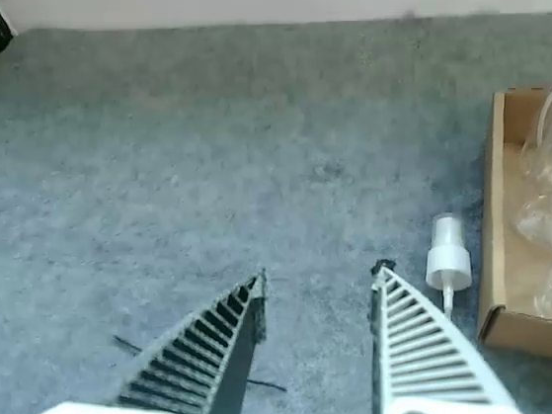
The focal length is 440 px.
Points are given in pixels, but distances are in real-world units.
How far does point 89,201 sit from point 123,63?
0.591 ft

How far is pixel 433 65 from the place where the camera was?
14.59 inches

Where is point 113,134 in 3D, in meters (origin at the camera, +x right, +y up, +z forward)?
(-0.141, 0.062, 0.388)

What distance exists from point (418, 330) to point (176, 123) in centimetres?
32.2

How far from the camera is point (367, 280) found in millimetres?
260

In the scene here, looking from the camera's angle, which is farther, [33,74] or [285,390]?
[33,74]

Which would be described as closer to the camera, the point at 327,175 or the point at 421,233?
the point at 421,233

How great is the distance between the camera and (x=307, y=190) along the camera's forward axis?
1.022 ft

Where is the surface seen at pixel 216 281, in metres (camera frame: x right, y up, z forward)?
(-0.037, -0.046, 0.278)

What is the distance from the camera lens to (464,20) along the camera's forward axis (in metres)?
0.403

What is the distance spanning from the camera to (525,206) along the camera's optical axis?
27.0 cm

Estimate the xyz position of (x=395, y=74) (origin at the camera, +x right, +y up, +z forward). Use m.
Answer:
(0.099, 0.109, 0.373)

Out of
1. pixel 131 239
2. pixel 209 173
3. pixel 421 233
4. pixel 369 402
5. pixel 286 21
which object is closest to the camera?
pixel 369 402

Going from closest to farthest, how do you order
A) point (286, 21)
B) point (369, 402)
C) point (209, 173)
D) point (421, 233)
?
1. point (369, 402)
2. point (421, 233)
3. point (209, 173)
4. point (286, 21)

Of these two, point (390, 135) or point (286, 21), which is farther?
point (286, 21)

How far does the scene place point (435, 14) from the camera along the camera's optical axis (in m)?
0.414

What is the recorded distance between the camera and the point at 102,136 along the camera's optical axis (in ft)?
1.280

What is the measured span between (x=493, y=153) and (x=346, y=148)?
0.106 meters

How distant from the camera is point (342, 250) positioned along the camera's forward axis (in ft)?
0.905

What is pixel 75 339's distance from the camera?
10.66 inches

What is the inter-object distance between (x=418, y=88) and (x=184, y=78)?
211 mm

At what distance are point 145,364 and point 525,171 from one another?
0.899ft

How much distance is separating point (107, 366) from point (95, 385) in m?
0.012
